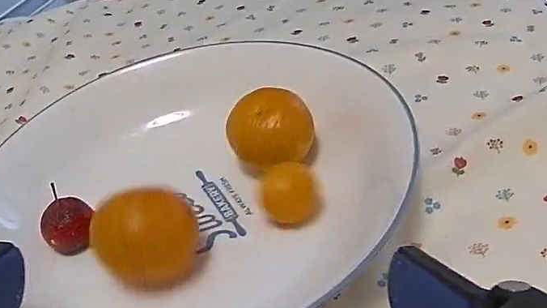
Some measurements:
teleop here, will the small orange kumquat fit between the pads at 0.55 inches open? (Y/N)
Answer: N
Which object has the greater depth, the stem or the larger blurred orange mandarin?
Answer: the stem
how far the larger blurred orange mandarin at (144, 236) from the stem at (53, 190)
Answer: 3.5 inches
